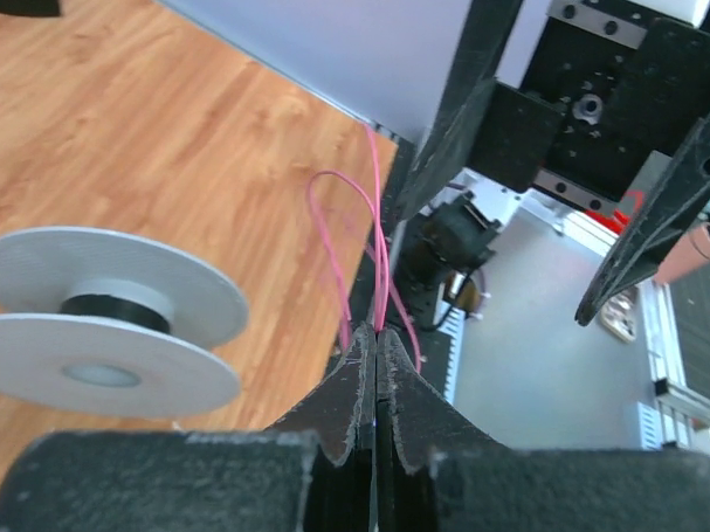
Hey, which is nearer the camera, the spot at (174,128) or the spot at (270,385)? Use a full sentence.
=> Of the spot at (174,128) and the spot at (270,385), the camera is closer to the spot at (270,385).
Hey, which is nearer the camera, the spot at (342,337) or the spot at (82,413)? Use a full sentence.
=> Of the spot at (342,337) and the spot at (82,413), the camera is closer to the spot at (82,413).
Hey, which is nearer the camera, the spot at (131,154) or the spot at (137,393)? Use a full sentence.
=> Of the spot at (131,154) and the spot at (137,393), the camera is closer to the spot at (137,393).
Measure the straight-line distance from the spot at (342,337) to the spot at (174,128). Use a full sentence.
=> The vector from the spot at (342,337) to the spot at (174,128) has a length of 339 millimetres.
